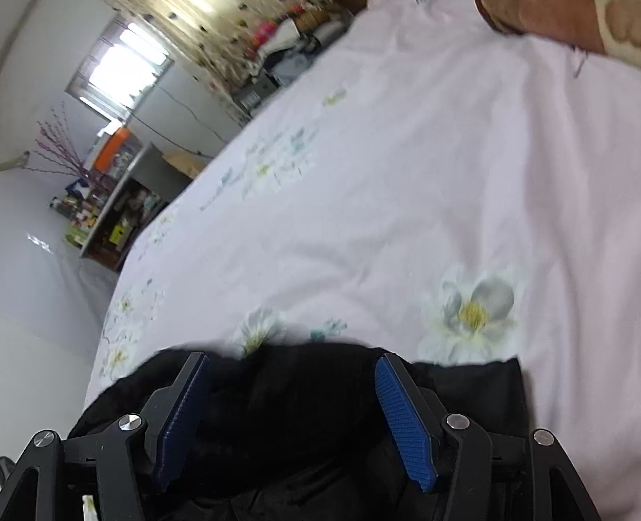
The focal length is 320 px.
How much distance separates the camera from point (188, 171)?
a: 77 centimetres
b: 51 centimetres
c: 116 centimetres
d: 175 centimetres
d: 175 centimetres
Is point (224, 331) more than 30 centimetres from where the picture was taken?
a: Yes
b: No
a: Yes
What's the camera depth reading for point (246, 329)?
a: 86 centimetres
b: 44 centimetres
b: 44 centimetres
